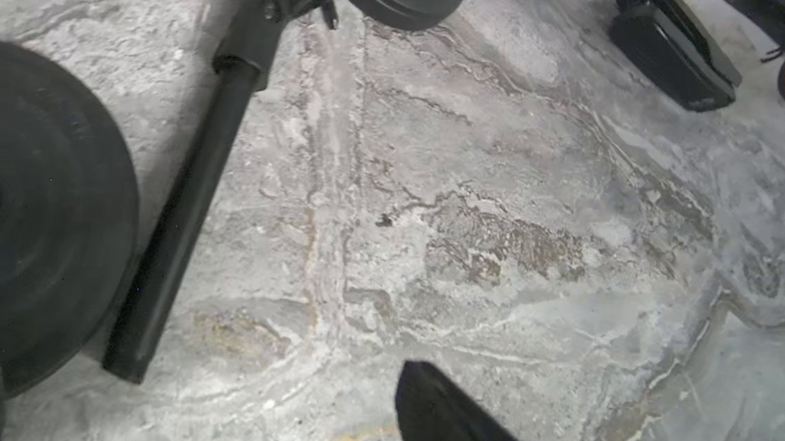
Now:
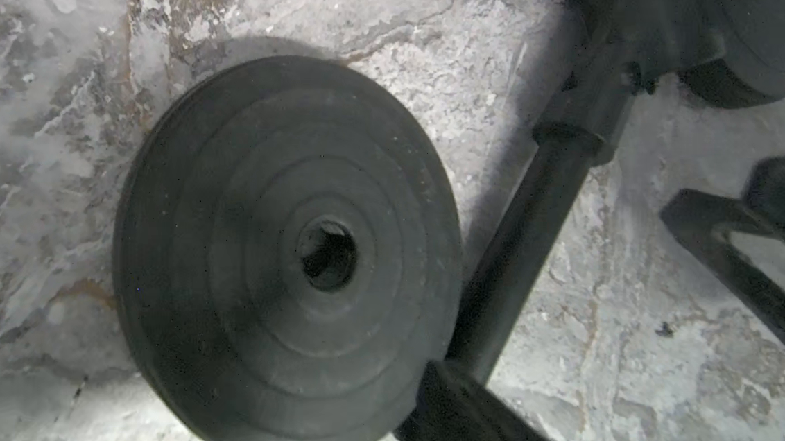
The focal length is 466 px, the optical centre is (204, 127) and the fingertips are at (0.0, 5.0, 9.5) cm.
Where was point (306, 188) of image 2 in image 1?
out of view
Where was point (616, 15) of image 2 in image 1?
out of view
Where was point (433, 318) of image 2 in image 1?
[99, 239]
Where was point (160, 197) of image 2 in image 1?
out of view
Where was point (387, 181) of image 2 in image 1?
[32, 126]
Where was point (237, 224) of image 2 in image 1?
out of view
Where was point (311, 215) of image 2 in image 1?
out of view
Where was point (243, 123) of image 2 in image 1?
out of view
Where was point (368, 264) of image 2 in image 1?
[14, 199]
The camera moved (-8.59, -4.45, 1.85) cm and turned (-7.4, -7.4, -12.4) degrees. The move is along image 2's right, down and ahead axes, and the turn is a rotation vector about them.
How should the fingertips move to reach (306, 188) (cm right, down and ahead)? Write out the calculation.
Match in image 1: out of view, so can't triangulate
Estimated depth ≈ 12.8 cm
Right of the camera = (x - centre x) × depth / focal length = (306 - 204) × 12.8 / 466 = 2.8 cm
Down from the camera = (y - centre y) × depth / focal length = (188 - 127) × 12.8 / 466 = 1.7 cm
From the fingertips = (right, down, depth) - fingertips = (2.8, 1.7, 12.8) - (0.0, 5.0, 9.5) = (2.8, -3.3, 3.3) cm
Between the fingers? no
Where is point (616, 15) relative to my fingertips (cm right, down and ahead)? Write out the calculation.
Match in image 1: out of view, so can't triangulate
Estimated depth ≈ 17.3 cm
Right of the camera ≈ 15.4 cm
Down from the camera ≈ -3.9 cm
From the fingertips = (right, down, depth) - fingertips = (15.4, -3.9, 17.3) - (0.0, 5.0, 9.5) = (15.4, -8.9, 7.8) cm
Between the fingers? no
